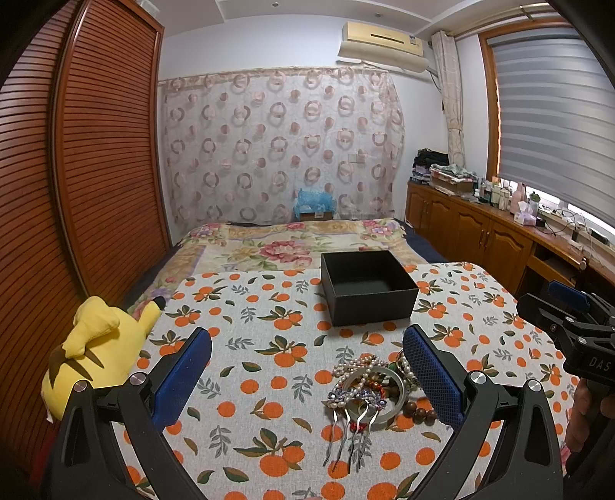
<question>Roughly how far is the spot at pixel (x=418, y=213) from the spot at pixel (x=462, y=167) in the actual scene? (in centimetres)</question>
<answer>My estimate is 66.6 centimetres.</answer>
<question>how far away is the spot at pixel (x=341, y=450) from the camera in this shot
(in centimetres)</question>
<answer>Close to 17.3 centimetres.</answer>
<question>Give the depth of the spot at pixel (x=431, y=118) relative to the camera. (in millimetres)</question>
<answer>Approximately 1890 millimetres.</answer>
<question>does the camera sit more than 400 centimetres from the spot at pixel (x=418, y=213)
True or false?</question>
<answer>false</answer>
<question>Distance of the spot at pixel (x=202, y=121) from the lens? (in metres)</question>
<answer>1.727 metres or so.</answer>
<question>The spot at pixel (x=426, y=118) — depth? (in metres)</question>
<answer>Maybe 1.892 metres.</answer>
